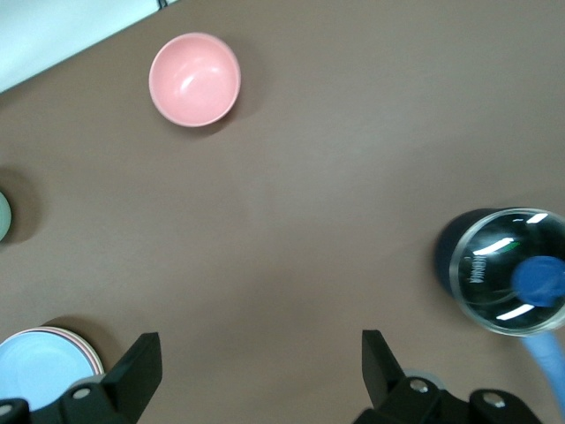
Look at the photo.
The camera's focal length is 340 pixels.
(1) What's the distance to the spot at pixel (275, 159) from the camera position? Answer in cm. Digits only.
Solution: 54.6
